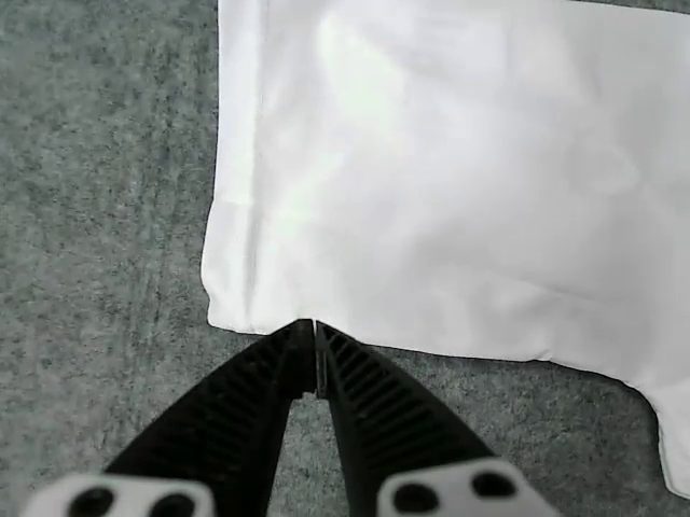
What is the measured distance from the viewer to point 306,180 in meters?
0.204

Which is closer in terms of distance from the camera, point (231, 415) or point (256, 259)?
point (231, 415)

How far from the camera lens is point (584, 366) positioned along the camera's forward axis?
208 mm

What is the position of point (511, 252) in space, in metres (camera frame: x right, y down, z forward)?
(0.076, 0.000, 0.206)

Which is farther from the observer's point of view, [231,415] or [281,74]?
[281,74]

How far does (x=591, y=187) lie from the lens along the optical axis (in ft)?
0.678

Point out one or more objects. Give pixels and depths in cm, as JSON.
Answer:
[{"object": "white shirt", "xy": [453, 173], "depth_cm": 20.5}]

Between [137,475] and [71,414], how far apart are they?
151 mm

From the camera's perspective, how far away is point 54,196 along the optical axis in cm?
20.2

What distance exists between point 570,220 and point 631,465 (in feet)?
0.355

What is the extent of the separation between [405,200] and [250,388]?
0.406 feet

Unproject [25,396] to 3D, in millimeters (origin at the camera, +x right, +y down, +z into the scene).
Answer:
(-127, 59, 203)

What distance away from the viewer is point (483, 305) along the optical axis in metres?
0.206

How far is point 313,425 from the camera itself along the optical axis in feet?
0.670

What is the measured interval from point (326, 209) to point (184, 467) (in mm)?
137

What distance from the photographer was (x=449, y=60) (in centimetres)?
20.4

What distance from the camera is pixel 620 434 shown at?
209 mm
